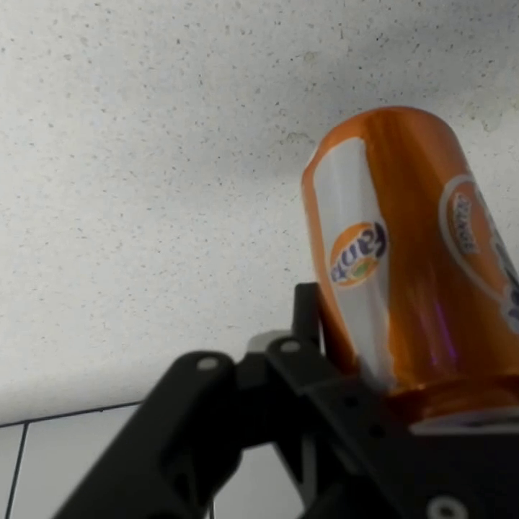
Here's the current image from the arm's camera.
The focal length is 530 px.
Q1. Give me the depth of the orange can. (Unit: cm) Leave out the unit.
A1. 14.0

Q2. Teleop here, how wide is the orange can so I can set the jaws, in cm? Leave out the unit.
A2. 5.4

